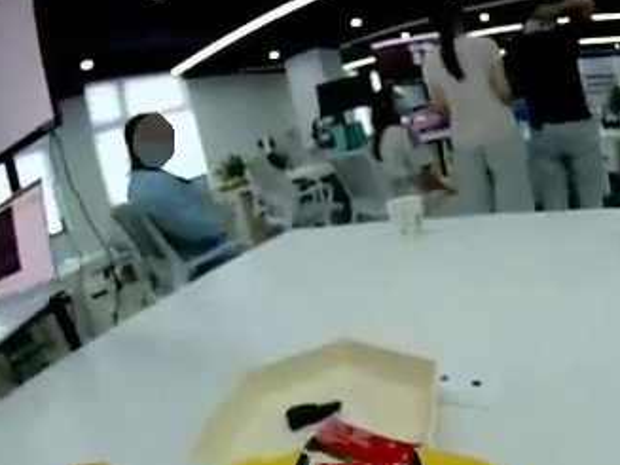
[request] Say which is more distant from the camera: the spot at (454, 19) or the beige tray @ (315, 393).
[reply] the spot at (454, 19)
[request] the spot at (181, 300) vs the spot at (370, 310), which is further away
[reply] the spot at (181, 300)
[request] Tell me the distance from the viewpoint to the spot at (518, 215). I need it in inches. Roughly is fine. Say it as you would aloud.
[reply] thirty inches
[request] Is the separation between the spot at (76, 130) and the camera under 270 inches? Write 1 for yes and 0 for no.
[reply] 1
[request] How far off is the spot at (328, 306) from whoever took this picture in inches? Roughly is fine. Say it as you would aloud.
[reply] twenty-three inches
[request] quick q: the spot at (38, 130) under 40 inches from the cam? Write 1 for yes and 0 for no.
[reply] 1
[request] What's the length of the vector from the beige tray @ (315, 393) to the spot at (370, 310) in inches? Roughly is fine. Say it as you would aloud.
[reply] eight inches
